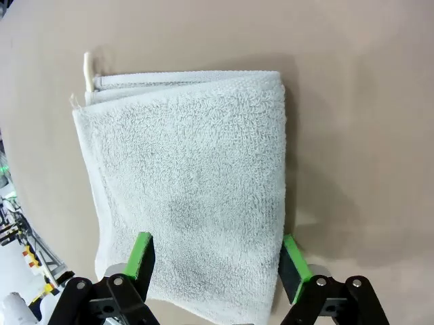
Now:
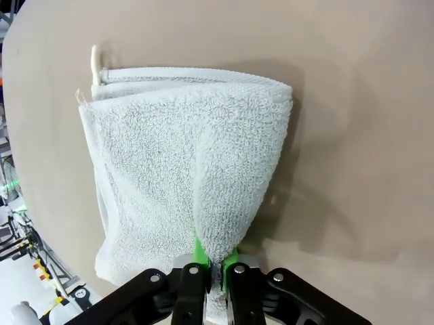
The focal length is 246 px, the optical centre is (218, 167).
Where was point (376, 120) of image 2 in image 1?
[361, 155]
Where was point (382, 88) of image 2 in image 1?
[370, 125]
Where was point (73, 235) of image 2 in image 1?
[64, 229]
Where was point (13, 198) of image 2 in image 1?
[3, 184]
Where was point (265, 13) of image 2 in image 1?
[260, 38]
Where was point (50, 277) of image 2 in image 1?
[39, 264]
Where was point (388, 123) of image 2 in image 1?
[372, 158]
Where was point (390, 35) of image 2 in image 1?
[386, 73]
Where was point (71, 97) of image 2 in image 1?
[63, 98]
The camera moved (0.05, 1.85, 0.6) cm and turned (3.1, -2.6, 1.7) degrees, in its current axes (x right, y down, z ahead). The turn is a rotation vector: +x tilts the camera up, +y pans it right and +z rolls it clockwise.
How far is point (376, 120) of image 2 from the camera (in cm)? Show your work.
Match in image 1: (361, 155)
Lens distortion: too large to triangulate
Depth by eye: about 9.1 cm
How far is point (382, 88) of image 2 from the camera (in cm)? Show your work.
Match in image 1: (370, 125)
Lens distortion: too large to triangulate
Depth by eye: about 8.6 cm
